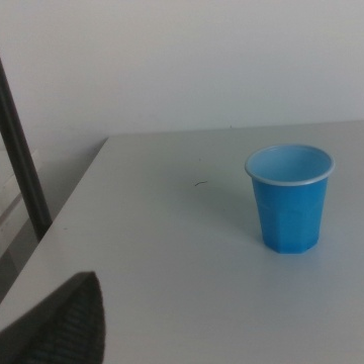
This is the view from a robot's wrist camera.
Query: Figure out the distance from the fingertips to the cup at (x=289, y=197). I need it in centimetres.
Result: 24 cm
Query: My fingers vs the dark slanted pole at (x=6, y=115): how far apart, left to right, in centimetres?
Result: left: 22 cm
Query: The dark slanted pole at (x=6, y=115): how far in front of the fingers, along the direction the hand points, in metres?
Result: 0.35 m
